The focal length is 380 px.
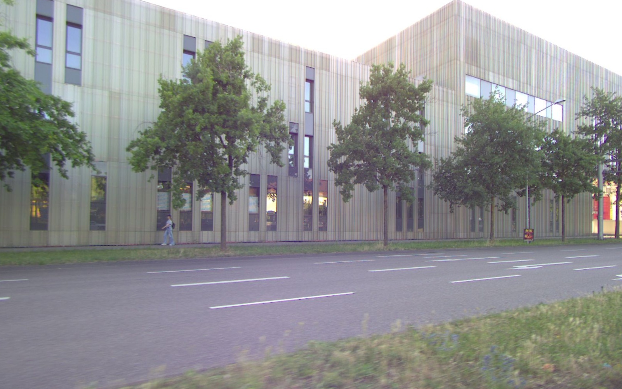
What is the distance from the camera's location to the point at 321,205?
28.8m

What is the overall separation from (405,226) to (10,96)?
91.7 feet

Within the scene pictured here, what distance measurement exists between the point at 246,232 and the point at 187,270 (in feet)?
45.6

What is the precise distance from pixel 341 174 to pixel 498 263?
10192 mm

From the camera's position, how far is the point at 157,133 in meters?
15.3

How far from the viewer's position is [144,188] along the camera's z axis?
21782 mm

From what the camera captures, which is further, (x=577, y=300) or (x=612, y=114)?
(x=612, y=114)

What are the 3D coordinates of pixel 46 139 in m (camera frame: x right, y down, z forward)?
(-9.34, -1.87, 13.32)

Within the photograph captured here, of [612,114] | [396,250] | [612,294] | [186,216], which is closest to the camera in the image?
[612,294]

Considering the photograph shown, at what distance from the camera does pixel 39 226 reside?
62.0 ft

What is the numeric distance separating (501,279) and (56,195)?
20.6 meters

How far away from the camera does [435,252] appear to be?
18835 mm

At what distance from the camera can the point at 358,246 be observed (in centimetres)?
1996

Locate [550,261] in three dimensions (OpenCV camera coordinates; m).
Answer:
(8.77, 2.36, 14.19)

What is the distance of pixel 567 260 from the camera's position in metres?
14.8

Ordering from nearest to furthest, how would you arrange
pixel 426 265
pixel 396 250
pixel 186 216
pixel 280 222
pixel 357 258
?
pixel 426 265 < pixel 357 258 < pixel 396 250 < pixel 186 216 < pixel 280 222

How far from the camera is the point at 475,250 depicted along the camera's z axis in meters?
20.6

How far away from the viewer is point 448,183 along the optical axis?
28249 mm

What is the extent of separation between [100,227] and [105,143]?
4419mm

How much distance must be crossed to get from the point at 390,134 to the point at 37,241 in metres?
19.1

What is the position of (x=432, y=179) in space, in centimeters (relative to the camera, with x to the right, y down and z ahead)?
(907, -106, 2891)

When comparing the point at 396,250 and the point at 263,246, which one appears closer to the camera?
the point at 263,246

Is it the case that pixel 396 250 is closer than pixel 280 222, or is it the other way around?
pixel 396 250
